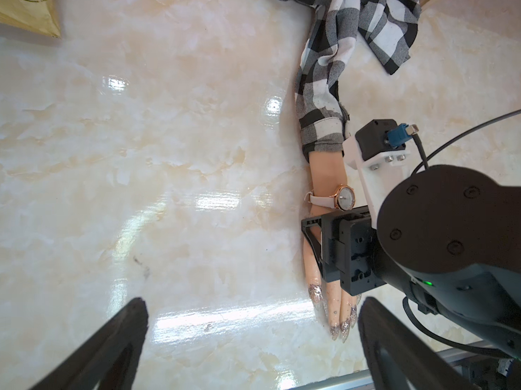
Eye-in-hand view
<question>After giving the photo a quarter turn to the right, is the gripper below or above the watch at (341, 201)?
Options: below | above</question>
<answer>above</answer>
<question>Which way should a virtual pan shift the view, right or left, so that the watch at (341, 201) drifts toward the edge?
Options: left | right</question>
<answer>left</answer>
